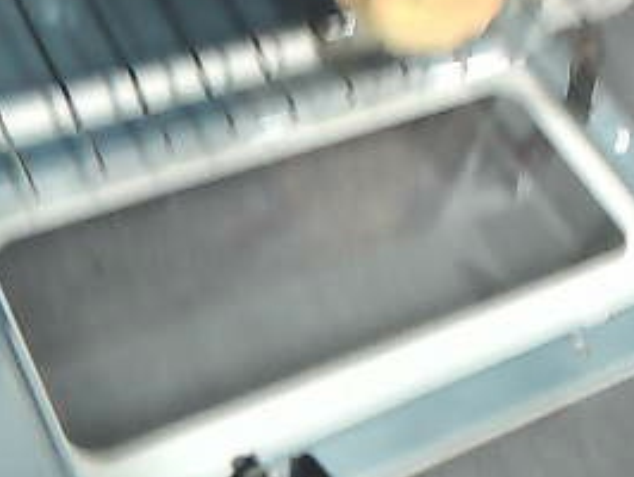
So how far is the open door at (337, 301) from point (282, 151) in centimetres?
That's roughly 7.1 centimetres.
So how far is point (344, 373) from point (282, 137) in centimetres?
That's roughly 12.4 centimetres.
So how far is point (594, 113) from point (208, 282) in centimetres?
That's roughly 19.4 centimetres.
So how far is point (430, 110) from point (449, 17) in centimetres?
That's roughly 10.8 centimetres.
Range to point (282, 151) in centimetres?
Estimated at 44.6 centimetres.
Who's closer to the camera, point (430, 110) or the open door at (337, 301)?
The open door at (337, 301).
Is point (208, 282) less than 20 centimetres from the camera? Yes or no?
no
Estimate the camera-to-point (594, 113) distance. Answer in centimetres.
Looks like 48.4 centimetres.
